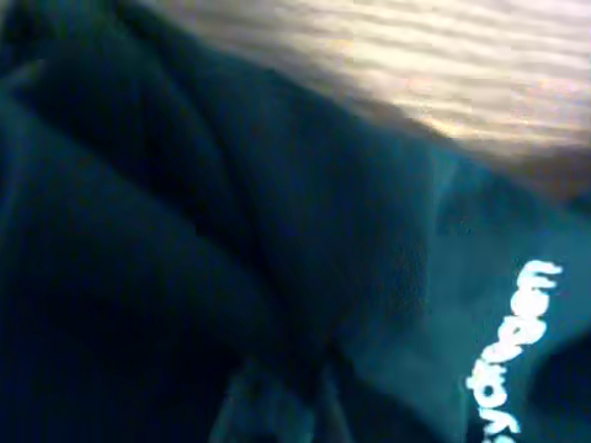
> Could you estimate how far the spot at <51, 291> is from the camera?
3.5 inches
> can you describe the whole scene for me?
a dark teal cloth with soft folds takes up most of the frame, and white letters run up its lower right side. behind it at the top is a pale, streaky surface that looks like wood. the image is blurry and the lower left is quite dark.
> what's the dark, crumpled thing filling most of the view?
it's a piece of dark blue-green cloth, maybe a garment.
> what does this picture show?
a blurry close-up of dark teal fabric with white lettering on it, lying on a light wood-grain surface.
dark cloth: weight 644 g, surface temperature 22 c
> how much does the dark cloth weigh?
644 g
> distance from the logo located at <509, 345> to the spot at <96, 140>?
5.5 inches
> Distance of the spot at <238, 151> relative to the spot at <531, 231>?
3.9 inches
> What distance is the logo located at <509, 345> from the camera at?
5.4 inches
